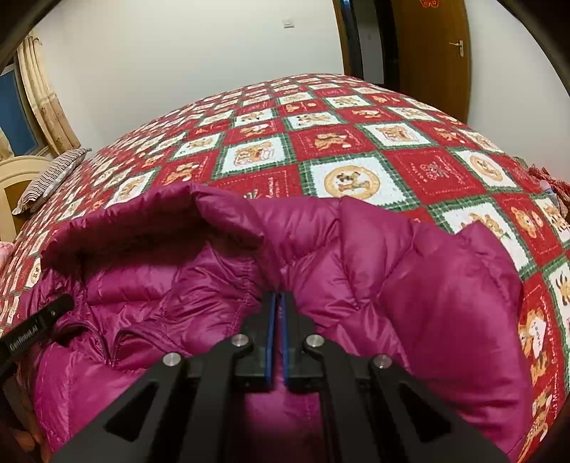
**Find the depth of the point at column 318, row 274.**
It's 11.0 cm away.

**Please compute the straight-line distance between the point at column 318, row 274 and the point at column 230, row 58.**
196.2 cm

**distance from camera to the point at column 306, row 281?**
It's roughly 11.0 cm from the lens.

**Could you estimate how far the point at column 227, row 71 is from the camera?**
Estimated at 135.5 cm.

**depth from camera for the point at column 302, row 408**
Somewhere near 6.4 cm.

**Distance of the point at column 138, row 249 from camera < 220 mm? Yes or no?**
Yes

